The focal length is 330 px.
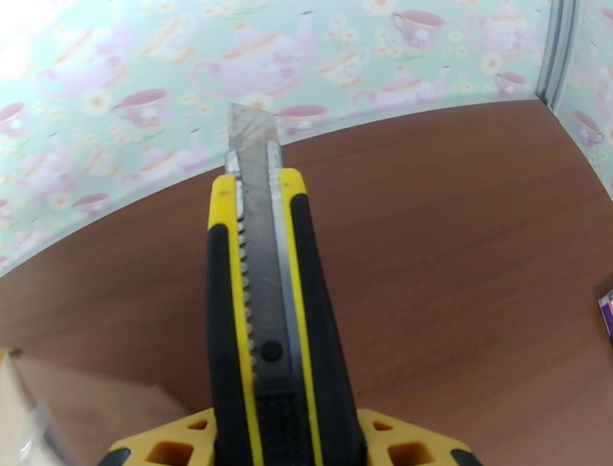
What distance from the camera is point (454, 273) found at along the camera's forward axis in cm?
24.6

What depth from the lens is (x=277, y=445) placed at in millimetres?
65

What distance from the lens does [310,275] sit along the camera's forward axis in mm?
81

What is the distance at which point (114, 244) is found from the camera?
350 millimetres

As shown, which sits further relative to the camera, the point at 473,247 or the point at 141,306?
the point at 141,306

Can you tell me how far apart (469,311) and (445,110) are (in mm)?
244

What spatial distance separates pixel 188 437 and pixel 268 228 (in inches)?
2.35

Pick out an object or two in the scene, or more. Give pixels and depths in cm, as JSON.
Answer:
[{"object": "box", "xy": [46, 414], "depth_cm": 27.1}]

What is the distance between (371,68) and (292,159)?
5.74 inches

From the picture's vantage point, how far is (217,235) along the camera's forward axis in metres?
0.086

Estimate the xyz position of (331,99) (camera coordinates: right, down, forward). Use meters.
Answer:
(0.042, -0.188, 0.350)

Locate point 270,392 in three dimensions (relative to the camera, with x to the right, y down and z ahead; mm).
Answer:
(-6, 31, 70)

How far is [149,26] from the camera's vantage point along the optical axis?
22.1cm

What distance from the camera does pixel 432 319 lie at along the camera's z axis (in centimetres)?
23.4

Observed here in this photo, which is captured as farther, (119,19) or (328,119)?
(328,119)

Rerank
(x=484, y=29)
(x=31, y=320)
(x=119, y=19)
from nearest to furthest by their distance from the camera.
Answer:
(x=119, y=19), (x=484, y=29), (x=31, y=320)

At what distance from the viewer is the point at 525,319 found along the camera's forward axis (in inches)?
8.32

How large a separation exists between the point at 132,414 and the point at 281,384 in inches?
10.55
